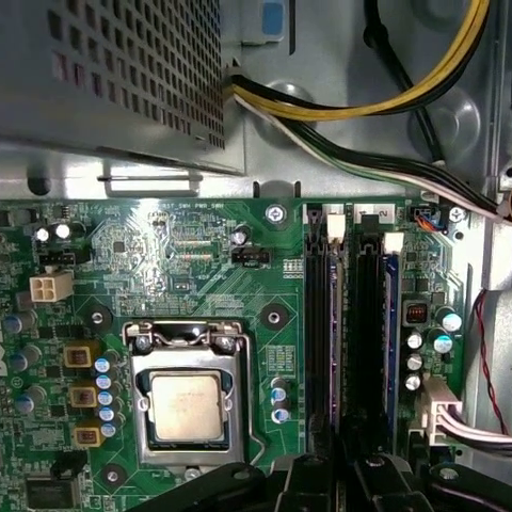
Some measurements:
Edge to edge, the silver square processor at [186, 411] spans 1.2 inches.
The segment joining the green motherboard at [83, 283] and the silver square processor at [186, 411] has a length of 2.7 inches.
